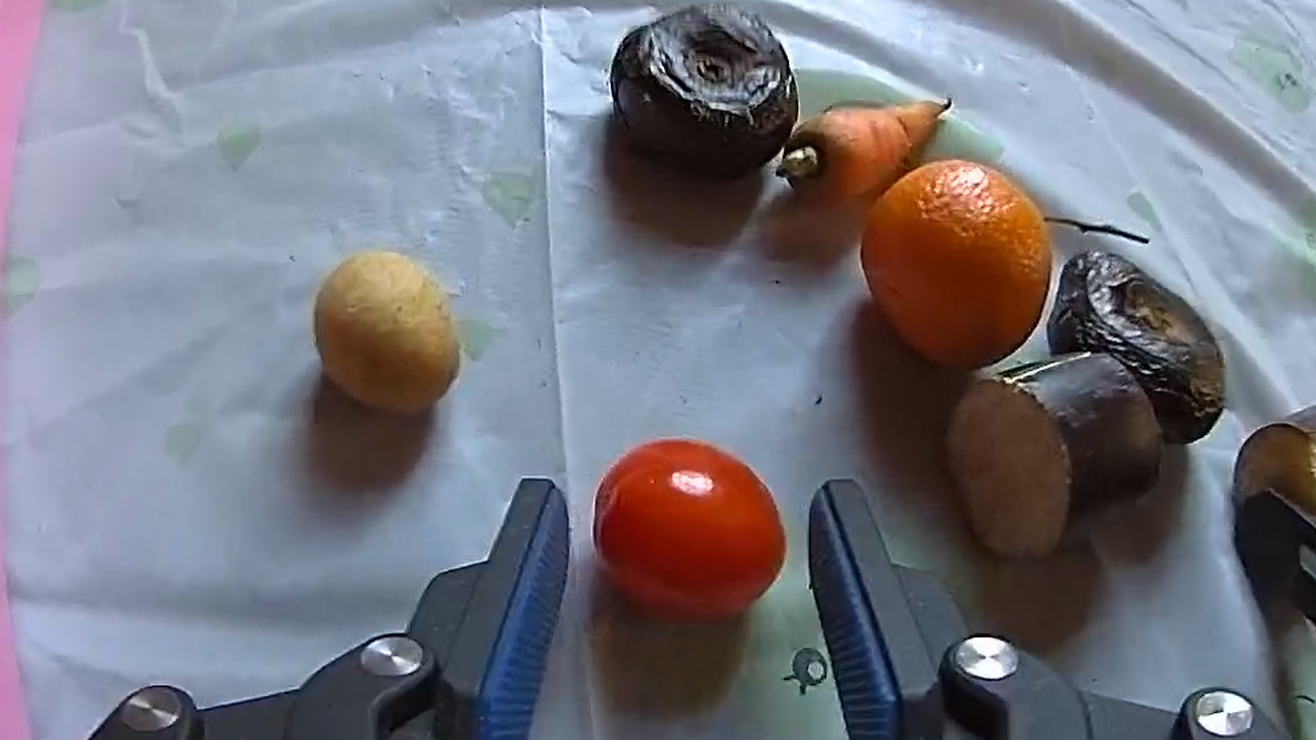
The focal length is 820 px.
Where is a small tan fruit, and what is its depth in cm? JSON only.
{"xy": [382, 318], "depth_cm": 12.8}
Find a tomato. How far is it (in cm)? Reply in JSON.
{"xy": [685, 529], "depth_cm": 11.6}
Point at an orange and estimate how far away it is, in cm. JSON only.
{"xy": [952, 246], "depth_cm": 14.7}
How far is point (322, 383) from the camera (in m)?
0.140
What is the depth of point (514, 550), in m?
0.101
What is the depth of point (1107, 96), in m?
0.240
